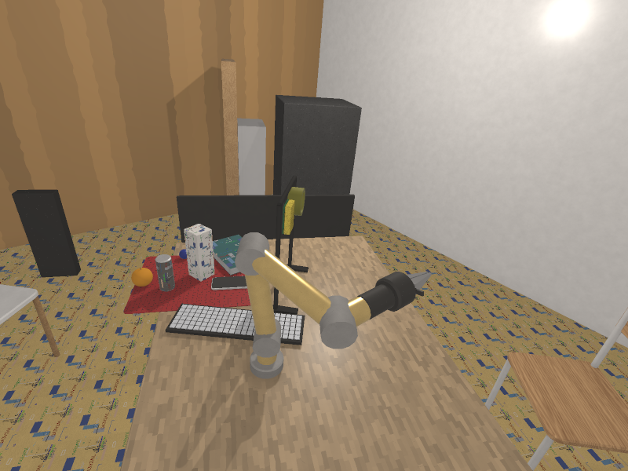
The phone near (228, 282) appears at a camera distance of 1318 mm.
The sponge near (288, 217) appears at a camera distance of 1115 mm.
The keyboard near (231, 323) appears at a camera distance of 1112 mm.
The box near (199, 251) appears at a camera distance of 1266 mm.
Point (205, 318) appears at a camera distance of 1125 mm.
Point (183, 323) appears at a camera distance of 1099 mm.
Of the two, point (260, 375) and point (306, 458), the farther is point (260, 375).
